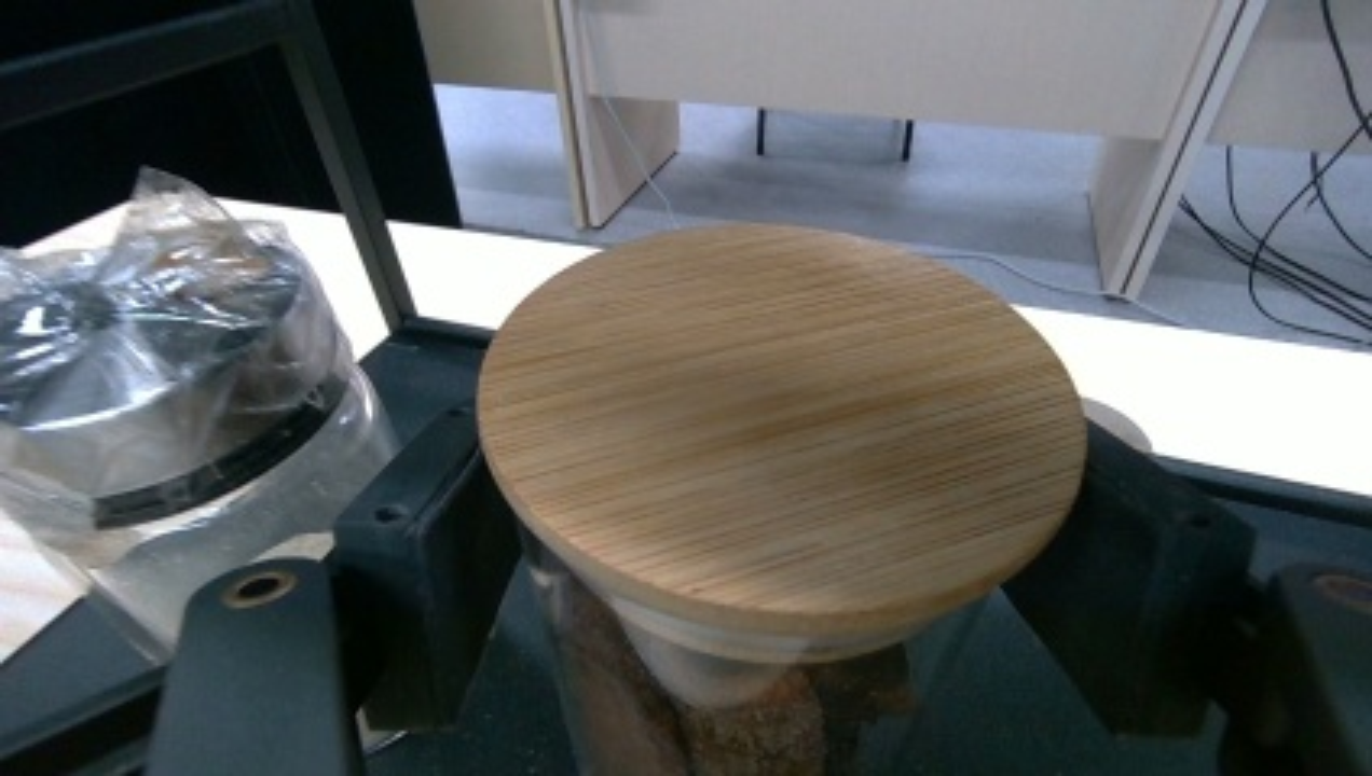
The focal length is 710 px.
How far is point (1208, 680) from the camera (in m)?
0.07
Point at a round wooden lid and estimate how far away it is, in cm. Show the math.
Location: (778, 412)
Edges: (480, 431), (1082, 431)
Size in pixels = 1082 − 480 = 602 px
Actual size ≈ 5.5 cm
Distance = focal length × actual size ÷ size in pixels = 710 × 5.5 ÷ 602 = 6.5 cm
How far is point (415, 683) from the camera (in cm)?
6.6
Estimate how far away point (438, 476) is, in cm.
6.9
